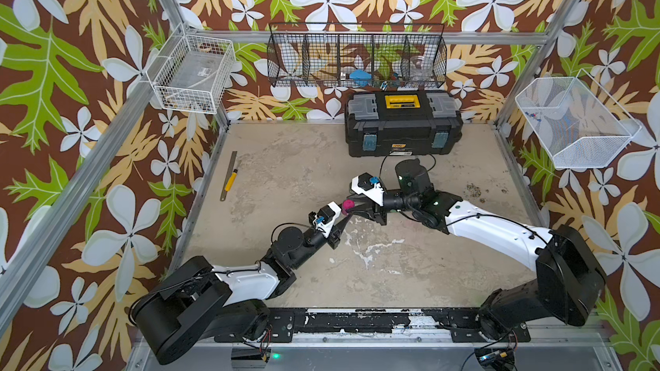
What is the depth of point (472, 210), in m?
0.58
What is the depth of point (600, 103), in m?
0.76
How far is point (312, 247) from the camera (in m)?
0.70
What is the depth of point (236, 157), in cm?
112.1
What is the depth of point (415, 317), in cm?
78.0
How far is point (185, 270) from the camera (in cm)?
47.0
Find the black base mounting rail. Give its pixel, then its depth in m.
(463, 325), 0.757 m
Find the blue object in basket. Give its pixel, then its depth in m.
(362, 78), 0.959 m
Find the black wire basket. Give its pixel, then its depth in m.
(340, 55), 0.986 m
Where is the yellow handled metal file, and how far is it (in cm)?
(233, 173), 105.5 cm
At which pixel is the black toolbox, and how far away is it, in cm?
(377, 123), 98.6 cm
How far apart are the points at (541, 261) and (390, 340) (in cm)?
48.5
